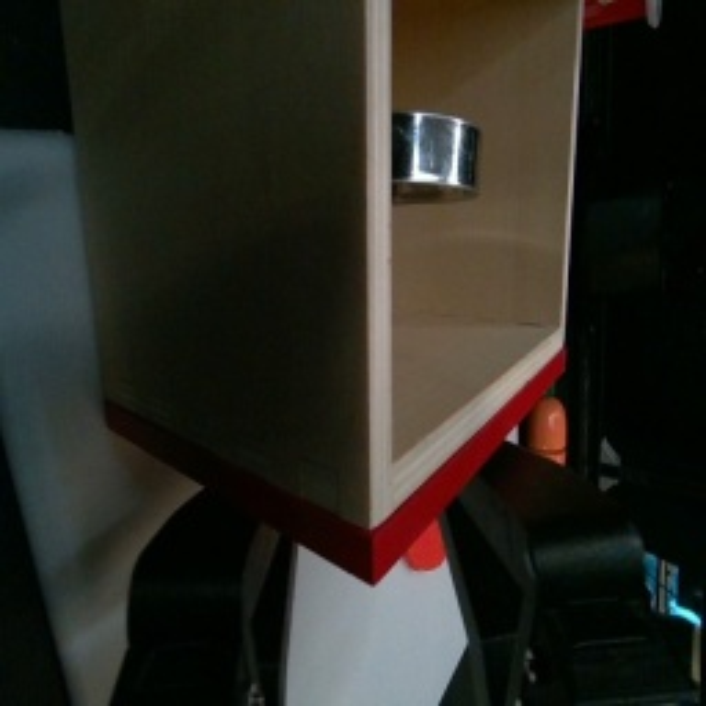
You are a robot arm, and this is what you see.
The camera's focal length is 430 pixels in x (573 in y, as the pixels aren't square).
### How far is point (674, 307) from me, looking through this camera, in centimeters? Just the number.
57.7

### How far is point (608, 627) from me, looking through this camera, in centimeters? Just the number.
6.9

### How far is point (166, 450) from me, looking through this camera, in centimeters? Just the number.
8.8

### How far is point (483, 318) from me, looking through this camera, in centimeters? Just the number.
11.9

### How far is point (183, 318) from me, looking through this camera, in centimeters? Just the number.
7.7

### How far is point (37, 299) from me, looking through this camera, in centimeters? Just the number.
9.3

